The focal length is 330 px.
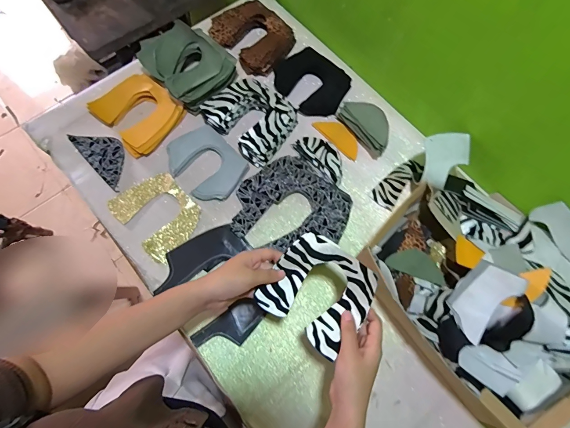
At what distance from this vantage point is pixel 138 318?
0.379 m

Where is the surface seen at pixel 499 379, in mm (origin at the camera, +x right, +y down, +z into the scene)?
(301, 231, 460)

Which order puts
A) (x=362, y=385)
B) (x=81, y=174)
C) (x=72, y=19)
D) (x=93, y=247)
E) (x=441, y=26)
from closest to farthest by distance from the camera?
(x=362, y=385) → (x=441, y=26) → (x=81, y=174) → (x=72, y=19) → (x=93, y=247)

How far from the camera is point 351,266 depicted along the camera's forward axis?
448mm

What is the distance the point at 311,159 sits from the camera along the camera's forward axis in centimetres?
63.8

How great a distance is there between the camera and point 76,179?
0.634 m

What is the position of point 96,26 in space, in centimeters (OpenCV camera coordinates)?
(-43.4, -43.1, 75.7)

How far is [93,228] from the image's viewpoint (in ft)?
4.268

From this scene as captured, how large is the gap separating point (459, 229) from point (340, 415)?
13.55 inches

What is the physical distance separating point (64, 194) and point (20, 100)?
497 millimetres

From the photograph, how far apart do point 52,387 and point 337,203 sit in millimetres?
464

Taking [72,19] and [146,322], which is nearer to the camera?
[146,322]

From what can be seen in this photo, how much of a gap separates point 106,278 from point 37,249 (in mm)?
273

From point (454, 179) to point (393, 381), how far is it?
1.200 feet

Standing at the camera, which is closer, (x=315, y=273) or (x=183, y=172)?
(x=315, y=273)

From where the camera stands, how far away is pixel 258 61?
700 mm

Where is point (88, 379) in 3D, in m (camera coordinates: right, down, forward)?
(-0.212, 0.178, 0.354)

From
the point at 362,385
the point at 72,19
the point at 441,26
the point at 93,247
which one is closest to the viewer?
the point at 362,385

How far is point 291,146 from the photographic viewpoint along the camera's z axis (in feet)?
2.169

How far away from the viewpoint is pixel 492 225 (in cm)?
56.7

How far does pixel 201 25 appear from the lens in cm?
72.1

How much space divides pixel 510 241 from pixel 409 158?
0.230 meters

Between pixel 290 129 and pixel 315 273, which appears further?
pixel 290 129
